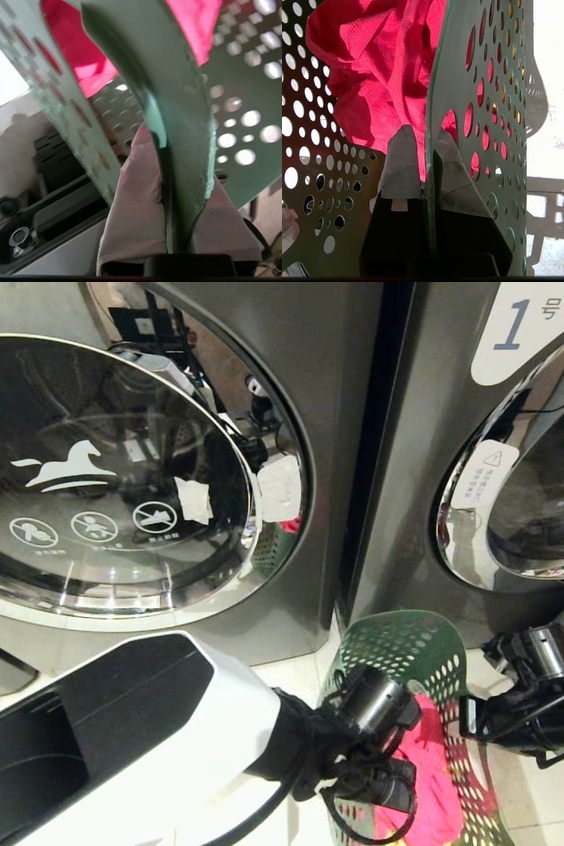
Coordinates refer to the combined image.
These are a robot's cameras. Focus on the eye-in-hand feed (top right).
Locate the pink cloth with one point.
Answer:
(382, 66)

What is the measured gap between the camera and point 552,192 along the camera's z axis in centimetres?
49.9

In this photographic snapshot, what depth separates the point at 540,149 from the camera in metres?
0.46

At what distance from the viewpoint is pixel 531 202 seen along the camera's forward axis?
52.1 cm

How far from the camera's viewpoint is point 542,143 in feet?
1.50

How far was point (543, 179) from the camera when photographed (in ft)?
1.60
